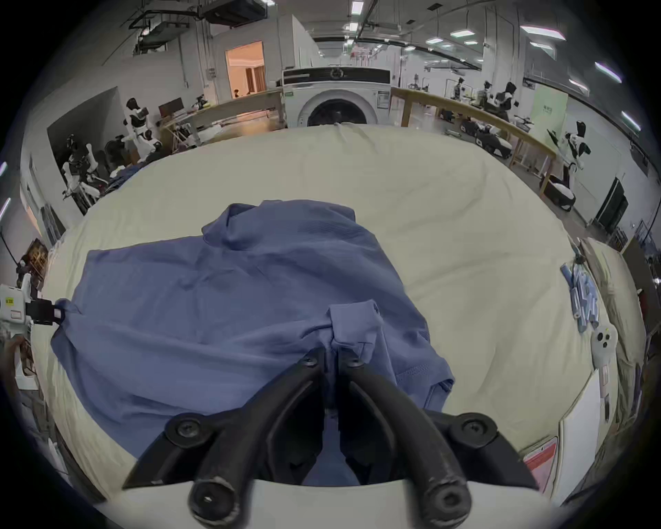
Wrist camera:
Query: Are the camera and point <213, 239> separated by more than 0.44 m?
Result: no
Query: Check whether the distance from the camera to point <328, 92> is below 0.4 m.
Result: no
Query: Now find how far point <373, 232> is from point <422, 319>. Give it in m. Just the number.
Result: 0.115
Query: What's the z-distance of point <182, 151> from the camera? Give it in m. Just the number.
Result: 2.847
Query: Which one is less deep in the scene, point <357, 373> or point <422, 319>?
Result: point <357, 373>
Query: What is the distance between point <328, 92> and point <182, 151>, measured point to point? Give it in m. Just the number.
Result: 3.953
